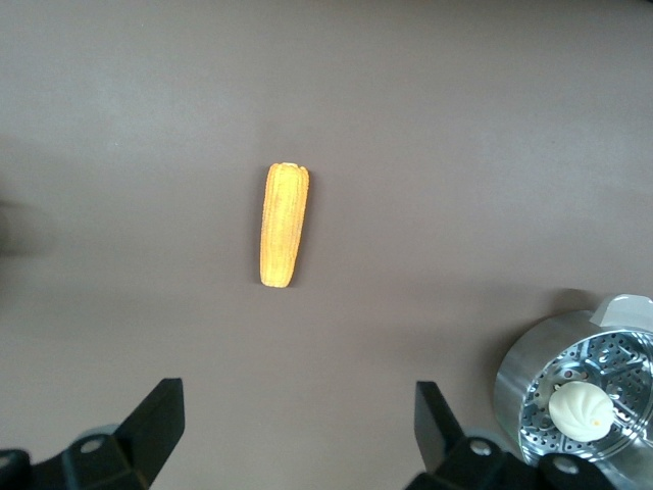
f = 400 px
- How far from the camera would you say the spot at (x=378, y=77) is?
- It's roughly 48.9 centimetres from the lens.
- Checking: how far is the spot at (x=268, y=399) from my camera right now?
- The camera is 55.5 centimetres from the spot at (x=268, y=399).
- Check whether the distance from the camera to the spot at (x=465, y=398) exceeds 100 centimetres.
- nope
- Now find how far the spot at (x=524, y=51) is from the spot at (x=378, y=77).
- Somewhere around 18.5 centimetres.
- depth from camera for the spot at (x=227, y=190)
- 51.0 centimetres or so.
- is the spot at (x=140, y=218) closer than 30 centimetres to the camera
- nope
